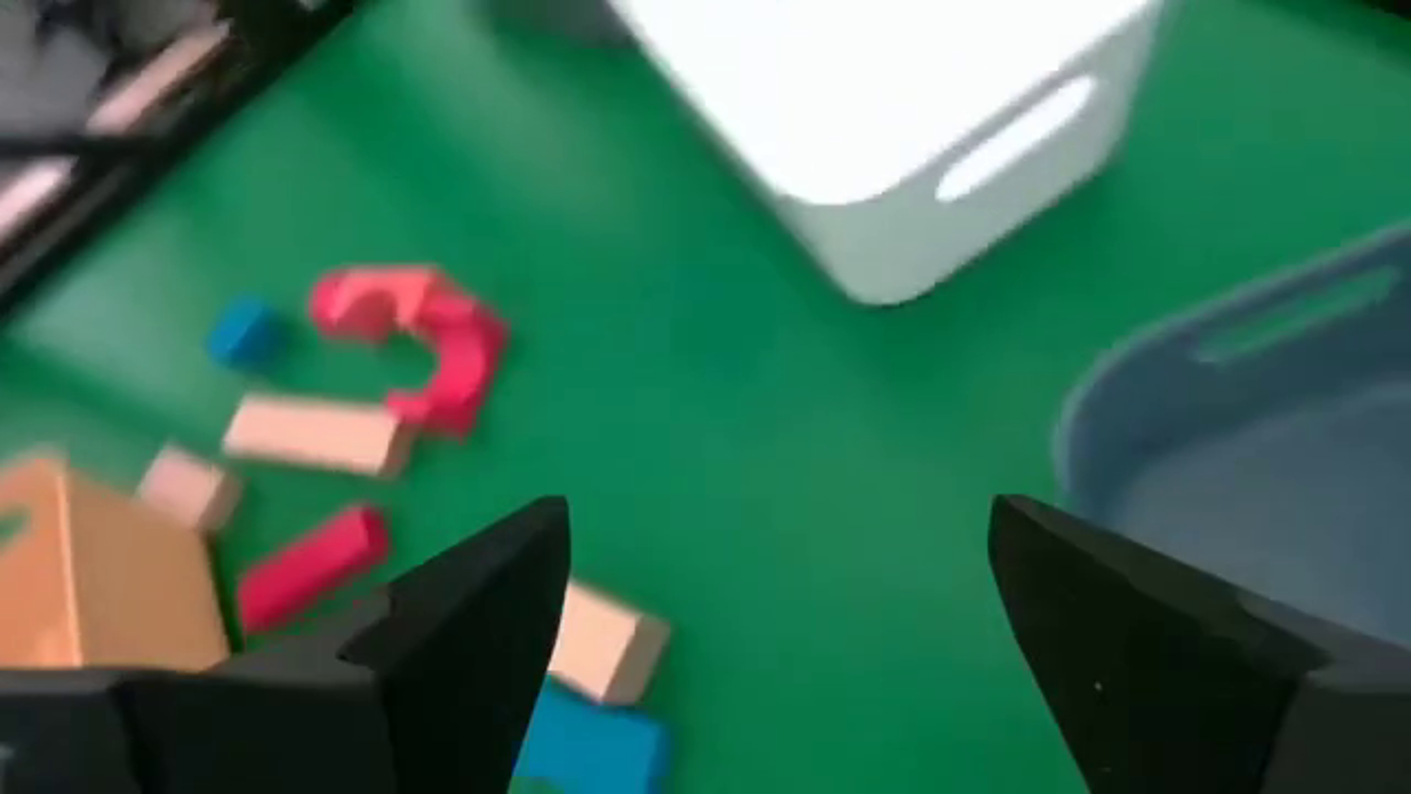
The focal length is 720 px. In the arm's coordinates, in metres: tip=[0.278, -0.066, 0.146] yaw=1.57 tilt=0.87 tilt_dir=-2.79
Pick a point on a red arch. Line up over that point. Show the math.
Red arch: pixel (459, 356)
Spot straight below the gripper: (915, 639)
Gap right in the image ≈ -0.189 m
Gap up in the image ≈ 0.133 m
Image right, in the arm's axes = (cos(yaw), sin(yaw)) = (cos(1.57), sin(1.57)) = (0.001, 1.000)
Image up, in the arm's axes = (-sin(yaw), cos(yaw)) = (-1.000, 0.001)
Move = gap right · image right + gap up · image up = -0.189 · (0.001, 1.000) + 0.133 · (-1.000, 0.001) = (-0.133, -0.189) m
Goal = tip + move = (0.278, -0.066) + (-0.133, -0.189) = (0.145, -0.255) m
Length of the move = √((-0.133)² + (-0.189)²) = 0.231 m
Already lined up (within 0.02 m)? 0.231 ≥ 0.02, so no
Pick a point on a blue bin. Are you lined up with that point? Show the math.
Blue bin: pixel (1257, 420)
Spot straight below the gripper: (915, 639)
Gap right in the image ≈ 0.112 m
Gap up in the image ≈ 0.058 m
Image right, in the arm's axes = (cos(yaw), sin(yaw)) = (cos(1.57), sin(1.57)) = (0.001, 1.000)
Image up, in the arm's axes = (-sin(yaw), cos(yaw)) = (-1.000, 0.001)
Move = gap right · image right + gap up · image up = 0.112 · (0.001, 1.000) + 0.058 · (-1.000, 0.001) = (-0.058, 0.112) m
Goal = tip + move = (0.278, -0.066) + (-0.058, 0.112) = (0.220, 0.046) m
Length of the move = √((-0.058)² + 0.112²) = 0.126 m
Lined up (within 0.02 m)? 0.126 ≥ 0.02, so no
